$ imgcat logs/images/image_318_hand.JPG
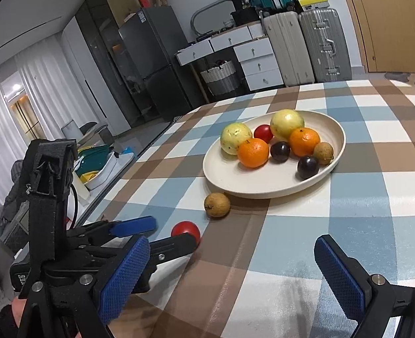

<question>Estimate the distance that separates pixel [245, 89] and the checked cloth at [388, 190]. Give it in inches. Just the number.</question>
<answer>82.2</answer>
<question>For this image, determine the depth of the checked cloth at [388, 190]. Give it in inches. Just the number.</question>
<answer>5.8</answer>
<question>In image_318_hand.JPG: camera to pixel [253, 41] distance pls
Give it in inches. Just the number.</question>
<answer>60.6</answer>
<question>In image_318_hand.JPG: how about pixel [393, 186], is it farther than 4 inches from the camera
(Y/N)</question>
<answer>Y.</answer>
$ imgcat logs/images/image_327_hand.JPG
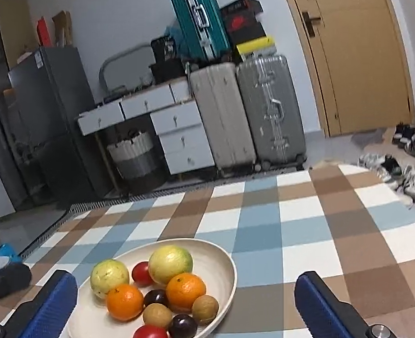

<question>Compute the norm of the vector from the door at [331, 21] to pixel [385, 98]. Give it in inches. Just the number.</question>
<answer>30.9</answer>
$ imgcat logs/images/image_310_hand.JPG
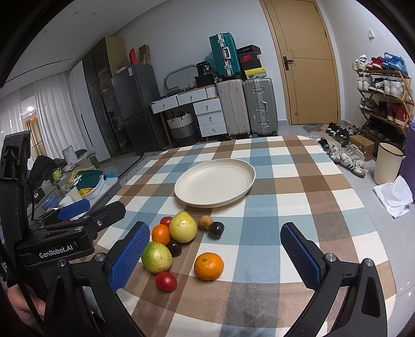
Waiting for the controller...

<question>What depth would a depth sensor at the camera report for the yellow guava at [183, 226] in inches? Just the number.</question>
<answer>9.6</answer>
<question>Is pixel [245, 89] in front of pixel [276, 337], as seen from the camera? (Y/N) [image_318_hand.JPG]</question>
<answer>N.</answer>
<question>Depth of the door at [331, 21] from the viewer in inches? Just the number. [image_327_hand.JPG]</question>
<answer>74.3</answer>
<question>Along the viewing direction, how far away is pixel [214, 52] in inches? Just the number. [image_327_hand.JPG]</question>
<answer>69.1</answer>
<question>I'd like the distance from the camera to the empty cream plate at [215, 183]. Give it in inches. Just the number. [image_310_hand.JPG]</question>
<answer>15.9</answer>
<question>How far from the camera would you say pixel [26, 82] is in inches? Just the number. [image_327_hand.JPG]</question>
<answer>77.3</answer>
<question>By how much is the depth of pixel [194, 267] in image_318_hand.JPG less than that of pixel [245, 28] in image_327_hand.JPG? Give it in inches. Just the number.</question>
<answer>61.1</answer>
